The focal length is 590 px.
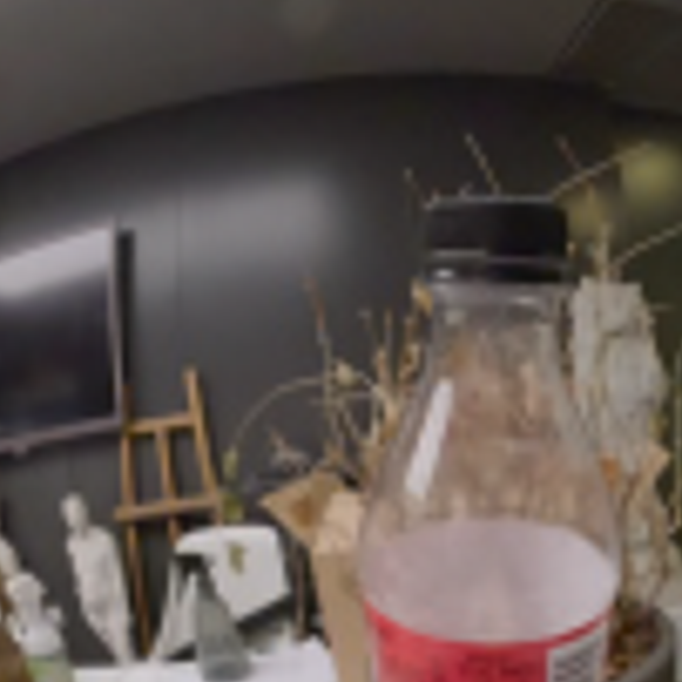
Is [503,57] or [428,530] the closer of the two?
[428,530]

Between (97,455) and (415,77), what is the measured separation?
2215 millimetres

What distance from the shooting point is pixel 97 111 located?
252.2 cm

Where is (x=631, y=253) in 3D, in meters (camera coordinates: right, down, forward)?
(1.412, -0.505, 2.714)

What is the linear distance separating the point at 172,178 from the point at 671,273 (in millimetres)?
2482

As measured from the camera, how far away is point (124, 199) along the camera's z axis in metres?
2.575

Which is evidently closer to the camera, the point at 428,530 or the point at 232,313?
the point at 428,530

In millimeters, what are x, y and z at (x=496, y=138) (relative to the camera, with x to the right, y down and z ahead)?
(659, -979, 2601)

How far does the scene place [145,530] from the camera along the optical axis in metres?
2.367

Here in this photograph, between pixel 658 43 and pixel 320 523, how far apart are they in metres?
2.640

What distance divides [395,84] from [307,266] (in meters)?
0.996

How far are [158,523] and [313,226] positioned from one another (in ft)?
4.616

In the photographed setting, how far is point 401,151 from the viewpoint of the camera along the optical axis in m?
2.586

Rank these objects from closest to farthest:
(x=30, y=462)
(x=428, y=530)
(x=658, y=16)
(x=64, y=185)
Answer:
(x=428, y=530) → (x=658, y=16) → (x=30, y=462) → (x=64, y=185)

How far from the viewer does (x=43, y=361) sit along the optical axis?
239.7 centimetres

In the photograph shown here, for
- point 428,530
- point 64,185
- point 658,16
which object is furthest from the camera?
point 64,185

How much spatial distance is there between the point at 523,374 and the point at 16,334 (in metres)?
2.800

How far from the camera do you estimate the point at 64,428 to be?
234.8 cm

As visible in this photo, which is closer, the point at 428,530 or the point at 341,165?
the point at 428,530

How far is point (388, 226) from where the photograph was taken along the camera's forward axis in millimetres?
2536

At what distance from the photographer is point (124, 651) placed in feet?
6.893

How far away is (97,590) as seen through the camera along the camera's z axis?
2.094 m

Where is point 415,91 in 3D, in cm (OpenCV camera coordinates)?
(27.7, -121.5, 264.2)
